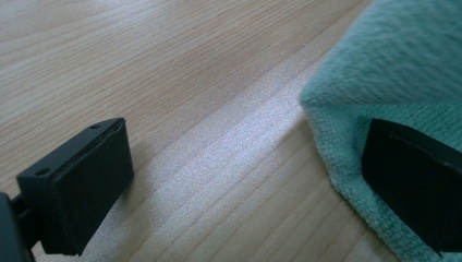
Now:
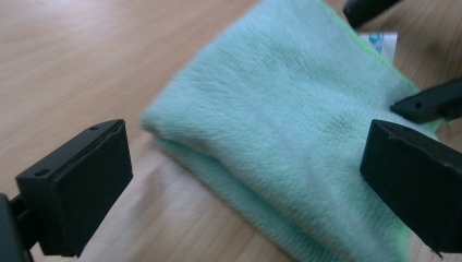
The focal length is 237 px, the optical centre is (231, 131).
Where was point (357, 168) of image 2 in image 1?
moved
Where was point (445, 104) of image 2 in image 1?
moved
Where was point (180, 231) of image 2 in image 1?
[255, 236]
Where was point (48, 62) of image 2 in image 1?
[112, 25]
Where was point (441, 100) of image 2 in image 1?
moved
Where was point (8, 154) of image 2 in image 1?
[66, 121]
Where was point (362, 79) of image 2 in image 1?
out of view
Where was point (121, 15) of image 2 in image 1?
out of view
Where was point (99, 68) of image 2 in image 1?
[166, 35]
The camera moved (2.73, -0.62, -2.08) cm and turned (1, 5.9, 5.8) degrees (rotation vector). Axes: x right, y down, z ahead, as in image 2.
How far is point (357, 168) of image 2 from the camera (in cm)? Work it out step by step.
In image 1: it moved, so can't triangulate
Depth by eye ≈ 9.2 cm
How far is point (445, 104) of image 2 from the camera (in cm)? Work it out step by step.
In image 1: it moved, so can't triangulate
Depth by eye ≈ 11.3 cm
